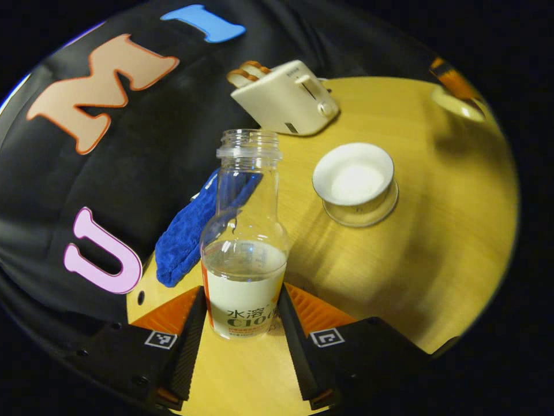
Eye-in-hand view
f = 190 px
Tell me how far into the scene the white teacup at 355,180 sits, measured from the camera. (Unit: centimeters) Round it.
18 cm
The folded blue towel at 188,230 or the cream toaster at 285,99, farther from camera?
the folded blue towel
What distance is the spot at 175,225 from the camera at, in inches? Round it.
15 in
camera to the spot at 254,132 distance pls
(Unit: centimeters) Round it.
9 cm
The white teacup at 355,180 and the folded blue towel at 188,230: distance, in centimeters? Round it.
30 cm
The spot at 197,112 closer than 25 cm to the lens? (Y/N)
N
